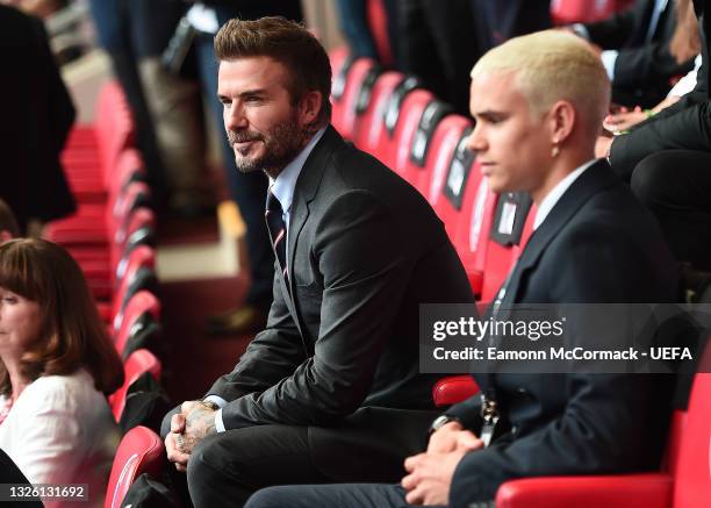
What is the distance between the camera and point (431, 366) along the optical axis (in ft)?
14.1

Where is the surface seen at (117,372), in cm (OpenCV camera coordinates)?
(-47, 23, 494)

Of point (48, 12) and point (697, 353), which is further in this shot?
point (48, 12)

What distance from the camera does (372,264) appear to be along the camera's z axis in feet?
13.3

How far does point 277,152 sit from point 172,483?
0.60 metres

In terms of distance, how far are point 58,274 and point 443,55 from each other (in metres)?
4.84

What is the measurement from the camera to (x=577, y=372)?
3158 millimetres

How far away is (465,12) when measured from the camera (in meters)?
9.27

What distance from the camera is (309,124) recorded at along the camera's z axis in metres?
4.41

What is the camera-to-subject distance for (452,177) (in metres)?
6.49

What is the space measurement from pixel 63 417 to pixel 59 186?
4.33 meters

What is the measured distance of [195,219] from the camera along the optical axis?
1323 cm

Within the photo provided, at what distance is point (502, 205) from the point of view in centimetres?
561

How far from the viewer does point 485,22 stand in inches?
331

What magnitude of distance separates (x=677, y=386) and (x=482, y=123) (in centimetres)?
47

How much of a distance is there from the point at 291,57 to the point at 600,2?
578 cm

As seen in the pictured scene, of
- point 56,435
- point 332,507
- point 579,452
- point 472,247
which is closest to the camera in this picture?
point 579,452

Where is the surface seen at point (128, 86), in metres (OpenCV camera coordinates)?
(-1.23, -0.91, 13.66)

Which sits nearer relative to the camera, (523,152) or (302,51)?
(523,152)

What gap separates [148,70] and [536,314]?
946cm

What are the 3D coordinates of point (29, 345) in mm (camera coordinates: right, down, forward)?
(-621, 175, 4793)

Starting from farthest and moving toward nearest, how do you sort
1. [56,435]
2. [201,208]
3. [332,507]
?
[201,208] > [56,435] > [332,507]

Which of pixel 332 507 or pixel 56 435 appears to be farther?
pixel 56 435
